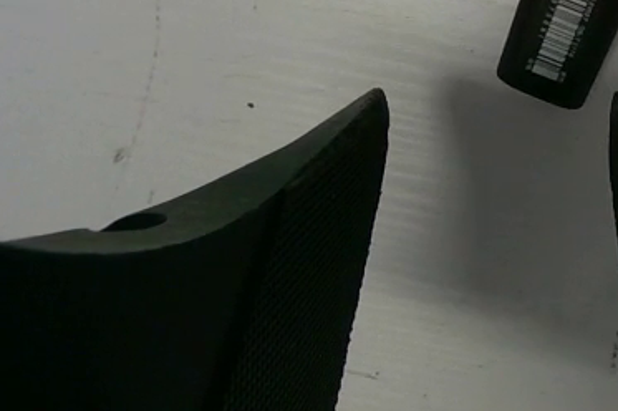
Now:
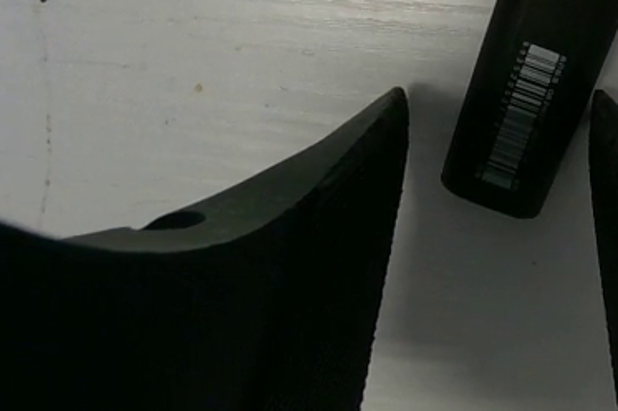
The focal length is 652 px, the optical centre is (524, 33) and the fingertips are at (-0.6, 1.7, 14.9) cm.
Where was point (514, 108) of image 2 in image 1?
[562, 7]
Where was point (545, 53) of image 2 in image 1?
out of view
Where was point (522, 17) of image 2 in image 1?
out of view
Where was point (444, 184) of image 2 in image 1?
[499, 76]
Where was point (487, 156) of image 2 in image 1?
[537, 51]
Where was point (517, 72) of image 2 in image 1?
out of view
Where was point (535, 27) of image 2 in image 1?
out of view
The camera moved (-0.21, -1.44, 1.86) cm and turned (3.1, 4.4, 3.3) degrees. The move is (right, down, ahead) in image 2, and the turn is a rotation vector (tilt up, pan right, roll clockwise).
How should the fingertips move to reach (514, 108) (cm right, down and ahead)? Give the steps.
Same point in image 1: (562, 7)
Lens distortion: small
Corrected for the turn = (562, 7) rotated by (-3.1, -4.4, -3.3) degrees = (511, 42)
Disparity in y = 42 − 108 = -66 px
Pixels from centre = 42 − 33 = 9 px
Depth = (focal length × move down − pixels from centre × move ahead) / disparity = (652 × (-1.44) − 9 × 1.86) / (-66) = (-938.88 − 16.74) / (-66) = -955.62 / (-66) = 14.5 cm
Right of the camera = (x − centre x) × depth / focal length = (514 − 524) × 14.5 / 652 = -0.2 cm
Down from the camera = (y − centre y) × depth / focal length = (108 − 33) × 14.5 / 652 = 1.7 cm
From the fingertips = (right, down, depth) − fingertips = (-0.2, 1.7, 14.5) − (-0.6, 1.7, 14.9) = (0.4, 0.0, -0.4) cm
Between the fingers? yes
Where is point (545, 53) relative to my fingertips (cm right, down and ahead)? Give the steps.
Same point in image 1: out of view, so can't triangulate
Depth ≈ 14.0 cm
Right of the camera = (x − centre x) × depth / focal length = (545 − 524) × 14.0 / 652 = 0.5 cm
Down from the camera = (y − centre y) × depth / focal length = (53 − 33) × 14.0 / 652 = 0.4 cm
From the fingertips = (right, down, depth) − fingertips = (0.5, 0.4, 14.0) − (-0.6, 1.7, 14.9) = (1.1, -1.3, -0.9) cm
Between the fingers? maybe
